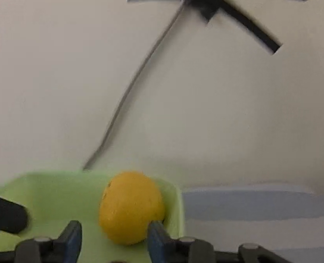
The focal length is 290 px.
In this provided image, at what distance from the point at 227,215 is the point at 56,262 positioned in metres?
0.252

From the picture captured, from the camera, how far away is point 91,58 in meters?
0.339

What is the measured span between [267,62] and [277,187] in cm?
16.6

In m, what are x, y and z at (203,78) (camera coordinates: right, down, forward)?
(0.052, -0.065, 0.350)

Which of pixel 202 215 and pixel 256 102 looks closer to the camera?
pixel 202 215

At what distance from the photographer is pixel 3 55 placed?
0.331 m

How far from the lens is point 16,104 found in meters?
0.351

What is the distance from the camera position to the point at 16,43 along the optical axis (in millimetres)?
329

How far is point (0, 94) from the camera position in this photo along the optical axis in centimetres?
34.6

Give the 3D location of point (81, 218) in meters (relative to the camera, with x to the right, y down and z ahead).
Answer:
(-0.083, 0.090, 0.283)

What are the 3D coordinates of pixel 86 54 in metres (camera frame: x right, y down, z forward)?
(-0.090, -0.096, 0.338)

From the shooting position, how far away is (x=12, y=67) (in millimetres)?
337

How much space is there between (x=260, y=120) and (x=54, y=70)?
272 mm

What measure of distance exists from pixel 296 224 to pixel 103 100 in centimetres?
27.1

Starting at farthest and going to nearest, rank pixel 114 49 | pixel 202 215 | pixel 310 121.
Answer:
pixel 310 121
pixel 114 49
pixel 202 215

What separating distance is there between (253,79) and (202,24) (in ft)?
0.301

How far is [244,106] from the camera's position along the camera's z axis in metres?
0.361

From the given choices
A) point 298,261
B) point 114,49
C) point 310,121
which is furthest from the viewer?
point 310,121

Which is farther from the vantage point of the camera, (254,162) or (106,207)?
(254,162)

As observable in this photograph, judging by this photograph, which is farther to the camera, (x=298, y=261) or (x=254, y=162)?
(x=254, y=162)

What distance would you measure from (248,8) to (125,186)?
26.1 cm

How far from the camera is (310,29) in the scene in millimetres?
334

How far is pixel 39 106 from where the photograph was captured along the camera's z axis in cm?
35.3
